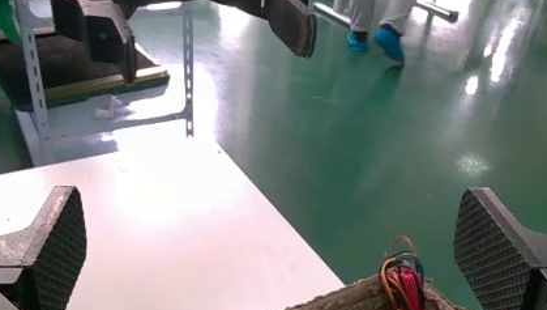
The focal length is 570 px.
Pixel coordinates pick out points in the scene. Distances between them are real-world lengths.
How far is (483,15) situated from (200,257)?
3590 mm

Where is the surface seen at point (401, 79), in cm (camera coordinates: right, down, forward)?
(64.8, -38.6, 298.2)

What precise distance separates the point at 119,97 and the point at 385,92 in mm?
1490

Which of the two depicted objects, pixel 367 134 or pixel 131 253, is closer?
pixel 131 253

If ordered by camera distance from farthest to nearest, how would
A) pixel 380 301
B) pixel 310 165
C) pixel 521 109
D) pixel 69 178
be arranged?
pixel 521 109 → pixel 310 165 → pixel 69 178 → pixel 380 301

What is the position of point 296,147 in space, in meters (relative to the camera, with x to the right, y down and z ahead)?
(0.091, -0.031, 2.351)

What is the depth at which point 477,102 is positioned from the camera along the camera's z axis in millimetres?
2818

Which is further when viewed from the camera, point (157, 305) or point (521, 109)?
point (521, 109)

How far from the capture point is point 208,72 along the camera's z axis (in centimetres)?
292.4

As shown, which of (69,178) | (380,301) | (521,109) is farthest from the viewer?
(521,109)

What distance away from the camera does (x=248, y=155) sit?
2280mm

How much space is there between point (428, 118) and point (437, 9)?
1.53m

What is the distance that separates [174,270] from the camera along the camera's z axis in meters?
0.84

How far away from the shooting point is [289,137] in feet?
7.93

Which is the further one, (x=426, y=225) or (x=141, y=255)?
(x=426, y=225)

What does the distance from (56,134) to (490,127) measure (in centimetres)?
185.9

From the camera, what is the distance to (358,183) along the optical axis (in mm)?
2154

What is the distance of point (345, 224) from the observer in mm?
1947

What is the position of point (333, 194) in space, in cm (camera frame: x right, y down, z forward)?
(21.3, 14.3, 209.1)

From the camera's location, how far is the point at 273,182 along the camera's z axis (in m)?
2.13

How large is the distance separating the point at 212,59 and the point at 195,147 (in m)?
2.01

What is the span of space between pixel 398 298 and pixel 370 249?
4.657ft

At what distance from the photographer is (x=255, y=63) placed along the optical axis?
10.055ft
